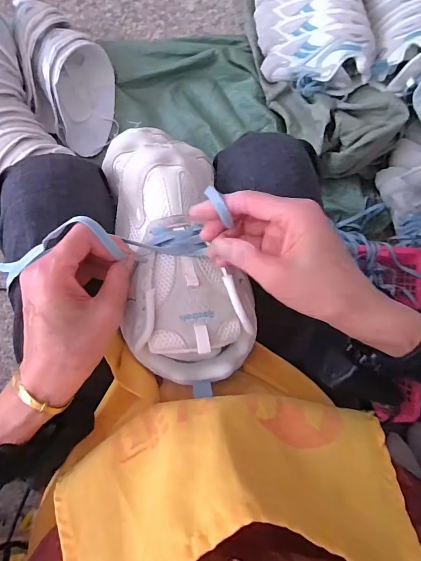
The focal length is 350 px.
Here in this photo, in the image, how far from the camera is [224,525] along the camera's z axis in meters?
0.187

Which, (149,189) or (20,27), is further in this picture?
(20,27)

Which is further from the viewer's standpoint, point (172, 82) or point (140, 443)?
point (172, 82)

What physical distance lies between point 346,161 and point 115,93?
52.1 cm

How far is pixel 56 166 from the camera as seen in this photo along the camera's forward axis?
30.3 cm

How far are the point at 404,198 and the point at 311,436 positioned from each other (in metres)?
0.679

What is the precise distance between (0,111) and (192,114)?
0.390 metres

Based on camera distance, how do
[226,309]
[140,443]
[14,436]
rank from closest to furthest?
[14,436] → [140,443] → [226,309]

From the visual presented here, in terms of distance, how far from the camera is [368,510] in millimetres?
241

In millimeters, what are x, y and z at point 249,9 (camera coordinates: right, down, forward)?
(88, -632, 800)

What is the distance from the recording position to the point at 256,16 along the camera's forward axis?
30.51 inches

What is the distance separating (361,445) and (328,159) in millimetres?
638

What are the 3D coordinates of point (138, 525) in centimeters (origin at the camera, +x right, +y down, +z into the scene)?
(-4.6, 14.9, 22.3)

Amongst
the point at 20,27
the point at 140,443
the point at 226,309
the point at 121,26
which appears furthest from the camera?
the point at 121,26

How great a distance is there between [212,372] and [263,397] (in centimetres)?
5.3

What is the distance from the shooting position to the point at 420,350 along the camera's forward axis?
0.270m

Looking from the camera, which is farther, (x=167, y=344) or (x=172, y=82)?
(x=172, y=82)

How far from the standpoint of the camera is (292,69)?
0.740 meters

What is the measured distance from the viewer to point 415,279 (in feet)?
2.736

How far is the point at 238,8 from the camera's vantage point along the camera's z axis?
804 mm

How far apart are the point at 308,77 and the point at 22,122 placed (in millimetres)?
579

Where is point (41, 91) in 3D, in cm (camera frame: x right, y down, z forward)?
(-34.6, -38.6, 66.7)

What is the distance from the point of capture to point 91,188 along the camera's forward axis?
0.325 m
